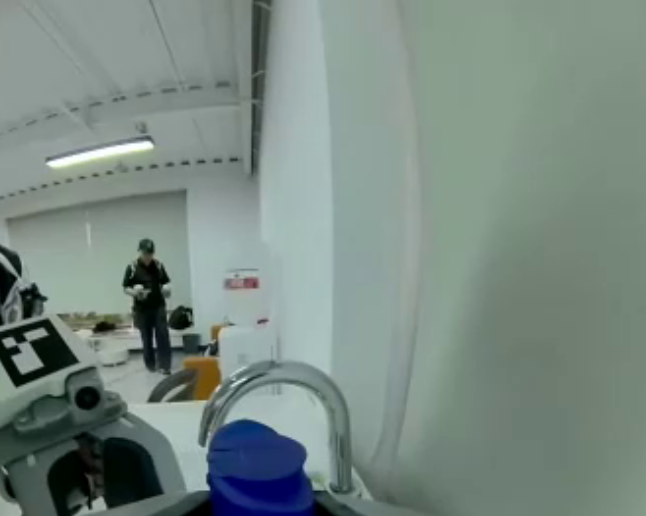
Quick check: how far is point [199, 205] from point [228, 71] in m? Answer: The straight-line distance between point [199, 205] and point [228, 71] is 2.27 metres.
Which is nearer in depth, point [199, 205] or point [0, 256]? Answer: Of the two, point [199, 205] and point [0, 256], the one nearest the camera is point [0, 256].
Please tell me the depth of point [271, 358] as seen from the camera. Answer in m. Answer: Along the camera's viewing axis, point [271, 358] is 1.43 metres out.
